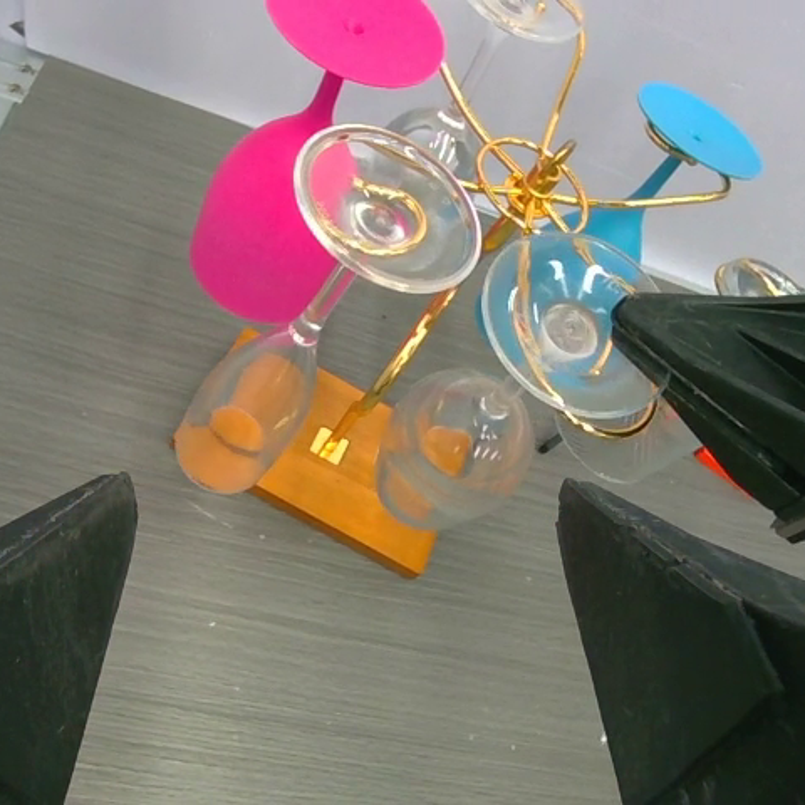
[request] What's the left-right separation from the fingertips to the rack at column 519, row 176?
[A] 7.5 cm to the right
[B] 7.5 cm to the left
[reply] A
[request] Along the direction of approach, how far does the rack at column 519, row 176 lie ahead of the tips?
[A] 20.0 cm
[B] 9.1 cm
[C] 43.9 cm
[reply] A
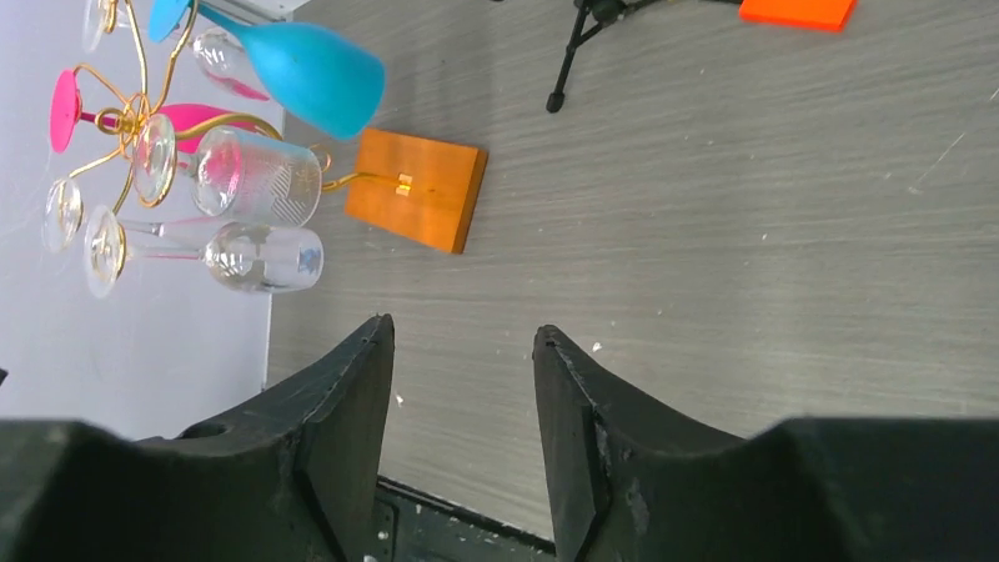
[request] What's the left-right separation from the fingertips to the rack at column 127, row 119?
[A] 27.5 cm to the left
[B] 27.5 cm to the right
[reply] A
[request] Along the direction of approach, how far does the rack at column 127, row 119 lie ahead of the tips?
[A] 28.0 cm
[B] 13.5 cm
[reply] A
